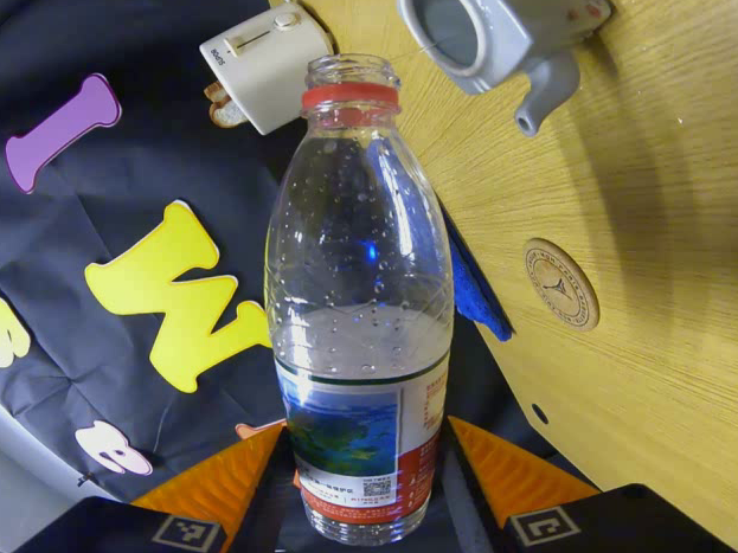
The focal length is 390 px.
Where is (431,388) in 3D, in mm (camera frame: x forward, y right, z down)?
(114, 20, 41)

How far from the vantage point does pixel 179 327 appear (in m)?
0.662

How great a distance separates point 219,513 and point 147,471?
1.064 metres

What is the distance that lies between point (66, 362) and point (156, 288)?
0.394 m

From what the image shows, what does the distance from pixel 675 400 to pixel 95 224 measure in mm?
909

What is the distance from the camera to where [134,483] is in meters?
0.814

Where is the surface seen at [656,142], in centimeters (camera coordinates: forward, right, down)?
(11.0, 11.5, -6.0)

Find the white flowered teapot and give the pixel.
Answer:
[489, 13]

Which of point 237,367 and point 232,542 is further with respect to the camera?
point 237,367

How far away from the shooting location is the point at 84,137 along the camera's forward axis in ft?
1.851

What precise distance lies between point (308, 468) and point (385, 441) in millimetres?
34

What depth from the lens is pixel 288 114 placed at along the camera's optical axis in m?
0.468

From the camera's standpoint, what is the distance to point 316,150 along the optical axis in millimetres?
102

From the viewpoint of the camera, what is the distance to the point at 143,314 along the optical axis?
2.169 ft

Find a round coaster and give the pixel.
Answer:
(559,284)

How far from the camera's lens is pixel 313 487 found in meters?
0.119

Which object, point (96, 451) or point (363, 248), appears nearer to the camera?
point (363, 248)

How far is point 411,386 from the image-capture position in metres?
0.108

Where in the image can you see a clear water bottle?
(359, 297)

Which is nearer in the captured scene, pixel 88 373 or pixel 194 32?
pixel 194 32
